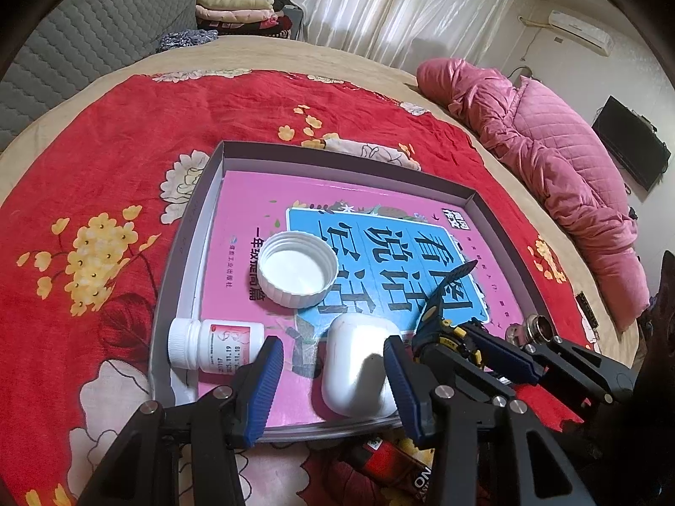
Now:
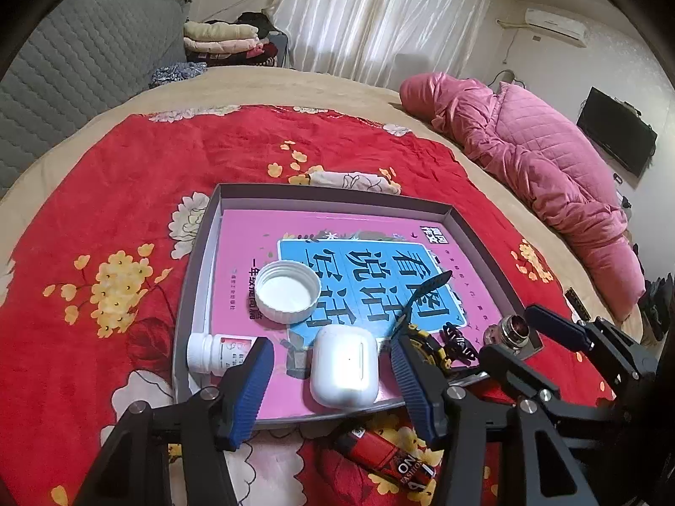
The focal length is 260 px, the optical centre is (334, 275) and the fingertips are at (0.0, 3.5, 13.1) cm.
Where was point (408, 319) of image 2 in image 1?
[440, 312]
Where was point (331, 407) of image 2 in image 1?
[345, 414]
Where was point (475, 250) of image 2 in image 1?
[498, 240]
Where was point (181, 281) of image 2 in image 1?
[169, 250]
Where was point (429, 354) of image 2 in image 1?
[465, 357]
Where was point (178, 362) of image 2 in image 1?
[157, 354]
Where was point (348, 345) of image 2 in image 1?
[369, 339]
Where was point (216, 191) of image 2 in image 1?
[219, 149]
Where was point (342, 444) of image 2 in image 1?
[355, 456]
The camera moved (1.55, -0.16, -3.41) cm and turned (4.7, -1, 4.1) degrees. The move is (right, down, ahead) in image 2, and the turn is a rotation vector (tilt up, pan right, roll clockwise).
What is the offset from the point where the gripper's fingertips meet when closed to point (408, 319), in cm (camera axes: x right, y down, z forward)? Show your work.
In image 1: (440, 312)
Lens distortion: small
With the camera's turn undone = (440, 312) rotated by (-4.7, 1, -4.1) degrees = (450, 326)
Disparity in x = 450 - 408 = 42 px
Pixels from centre = 450 - 334 = 116 px
Depth = (focal length * move right - pixels from centre * move ahead) / disparity = (260 * 1.55 - 116 * (-3.41)) / 42 = (403 - (-395.56)) / 42 = 798.56 / 42 = 19.0 cm
Right of the camera ≈ 5.6 cm
Down from the camera ≈ 3.3 cm
From the fingertips = (right, down, depth) - fingertips = (5.6, 3.3, 19.0) - (0.0, 3.5, 13.1) = (5.6, -0.2, 5.9) cm
Between the fingers? no
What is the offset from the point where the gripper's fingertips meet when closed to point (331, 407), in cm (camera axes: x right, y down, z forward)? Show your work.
In image 1: (345, 414)
Lens distortion: large, but it mostly cancels out here
With the camera's turn undone = (345, 414) rotated by (-4.7, 1, -4.1) degrees = (361, 442)
Disparity in y = 442 - 407 = 35 px
Pixels from centre = 442 - 275 = 167 px
Depth = (focal length * move down - pixels from centre * move ahead) / disparity = (260 * (-0.16) - 167 * (-3.41)) / 35 = (-41.6 - (-569.47)) / 35 = 527.87 / 35 = 15.1 cm
Right of the camera ≈ -0.2 cm
Down from the camera ≈ 8.4 cm
From the fingertips = (right, down, depth) - fingertips = (-0.2, 8.4, 15.1) - (0.0, 3.5, 13.1) = (-0.2, 4.9, 2.0) cm
Between the fingers? no
